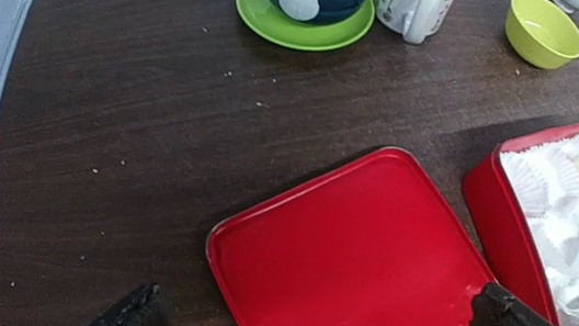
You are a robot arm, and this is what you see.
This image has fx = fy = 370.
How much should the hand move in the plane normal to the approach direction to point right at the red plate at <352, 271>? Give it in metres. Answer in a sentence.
To line the gripper up with the red plate at <352, 271> in its own frame, it should move 0.025 m right and 0.124 m down.
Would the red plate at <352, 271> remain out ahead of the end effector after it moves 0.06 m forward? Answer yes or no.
yes
